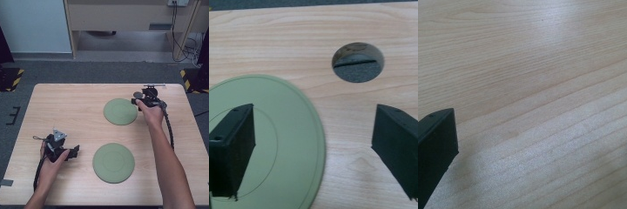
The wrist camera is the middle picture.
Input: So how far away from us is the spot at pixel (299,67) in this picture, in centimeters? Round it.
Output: 20 centimeters
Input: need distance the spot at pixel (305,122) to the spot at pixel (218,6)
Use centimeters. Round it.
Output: 138 centimeters
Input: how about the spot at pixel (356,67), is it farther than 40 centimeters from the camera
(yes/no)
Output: No
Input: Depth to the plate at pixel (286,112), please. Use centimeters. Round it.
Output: 18 centimeters
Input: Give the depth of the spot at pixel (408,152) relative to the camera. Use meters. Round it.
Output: 0.08 meters
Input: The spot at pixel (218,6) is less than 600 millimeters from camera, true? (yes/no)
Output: No
